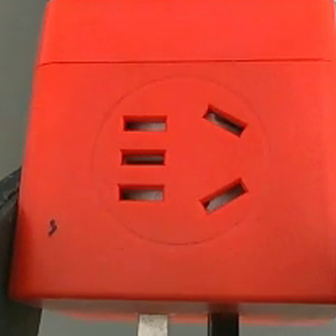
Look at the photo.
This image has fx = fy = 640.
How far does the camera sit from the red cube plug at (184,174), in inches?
About 4.2 inches.
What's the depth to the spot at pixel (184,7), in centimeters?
About 11.8 centimeters.
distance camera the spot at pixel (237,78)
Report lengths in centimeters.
About 11.2 centimeters.
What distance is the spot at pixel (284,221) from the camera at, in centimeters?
About 10.5 centimeters.
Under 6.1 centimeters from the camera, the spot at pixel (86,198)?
No.
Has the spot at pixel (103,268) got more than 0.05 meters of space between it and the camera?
Yes.
